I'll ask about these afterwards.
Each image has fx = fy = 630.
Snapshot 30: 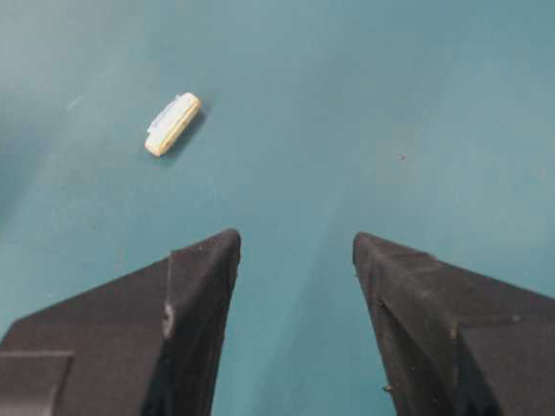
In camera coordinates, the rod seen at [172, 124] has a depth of 8.2 inches.
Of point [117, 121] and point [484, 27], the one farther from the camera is point [484, 27].
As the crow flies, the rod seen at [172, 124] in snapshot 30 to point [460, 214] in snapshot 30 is 4.1 inches.
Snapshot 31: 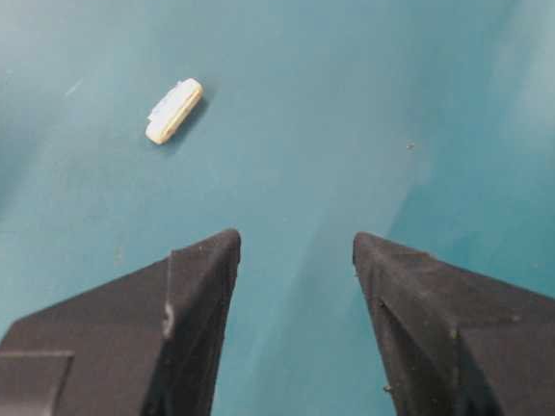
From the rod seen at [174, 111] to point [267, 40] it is 1.8 inches.
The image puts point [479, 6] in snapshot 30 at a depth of 9.8 inches.
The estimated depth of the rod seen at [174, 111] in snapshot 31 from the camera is 8.2 inches.
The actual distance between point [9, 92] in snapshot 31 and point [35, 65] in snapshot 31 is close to 0.5 inches.
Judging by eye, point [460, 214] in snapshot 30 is 8.8 inches from the camera.
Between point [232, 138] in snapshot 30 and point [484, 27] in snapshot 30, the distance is 4.4 inches.
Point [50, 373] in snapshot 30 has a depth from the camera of 2.7 inches.
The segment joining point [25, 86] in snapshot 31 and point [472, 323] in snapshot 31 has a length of 7.0 inches.
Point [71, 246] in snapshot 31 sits 7.8 inches from the camera.
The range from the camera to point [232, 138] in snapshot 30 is 8.5 inches.
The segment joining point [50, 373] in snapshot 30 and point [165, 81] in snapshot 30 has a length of 6.4 inches.
